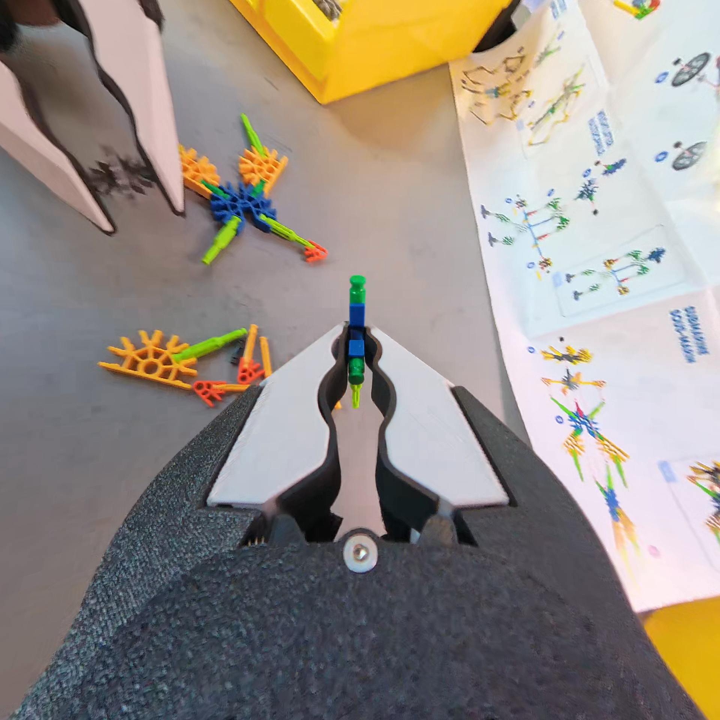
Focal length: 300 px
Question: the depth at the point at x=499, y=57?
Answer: 36.0 cm.

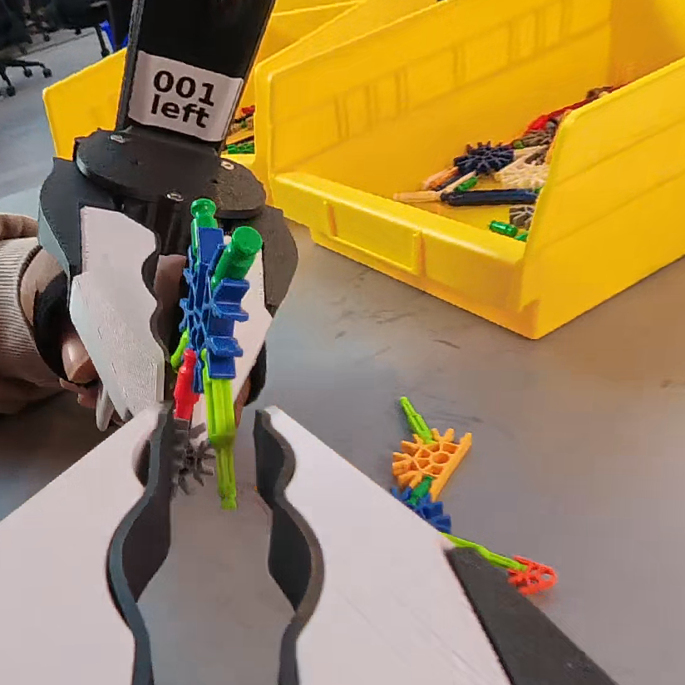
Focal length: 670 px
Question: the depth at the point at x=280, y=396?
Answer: 33.7 cm.

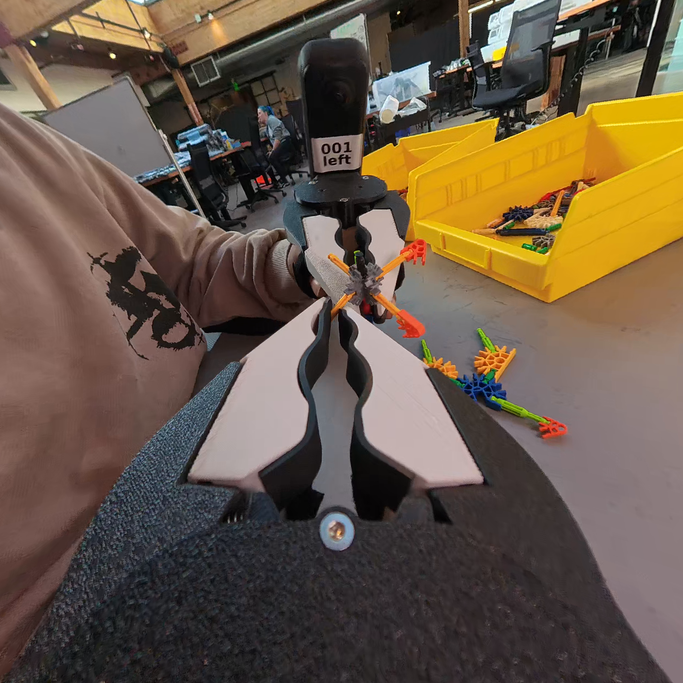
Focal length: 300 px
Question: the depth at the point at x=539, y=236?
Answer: 36.4 cm.

